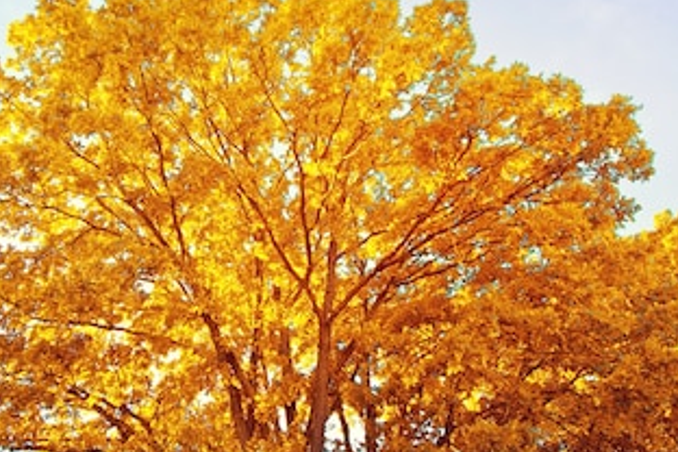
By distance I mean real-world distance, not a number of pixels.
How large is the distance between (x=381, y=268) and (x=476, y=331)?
6.68 feet

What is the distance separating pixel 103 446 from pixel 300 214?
4296 millimetres

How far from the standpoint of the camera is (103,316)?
10233mm

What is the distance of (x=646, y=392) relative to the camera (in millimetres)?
8806

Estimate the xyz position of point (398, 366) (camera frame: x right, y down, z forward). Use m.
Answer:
(0.86, 2.07, 11.18)

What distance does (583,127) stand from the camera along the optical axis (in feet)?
32.4

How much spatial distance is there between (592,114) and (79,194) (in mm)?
7203

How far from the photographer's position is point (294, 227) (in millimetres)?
11062

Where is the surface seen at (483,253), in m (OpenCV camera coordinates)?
(2.08, 0.38, 11.00)

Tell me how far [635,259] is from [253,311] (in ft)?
17.8

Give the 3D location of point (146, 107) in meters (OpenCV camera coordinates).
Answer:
(-2.77, -1.71, 10.33)

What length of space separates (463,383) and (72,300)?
5413 mm

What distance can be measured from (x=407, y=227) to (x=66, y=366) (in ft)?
17.5

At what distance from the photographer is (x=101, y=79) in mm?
10218

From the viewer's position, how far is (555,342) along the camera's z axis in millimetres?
9858

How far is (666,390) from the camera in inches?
344

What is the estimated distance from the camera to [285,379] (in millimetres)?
10931

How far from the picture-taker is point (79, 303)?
963 cm
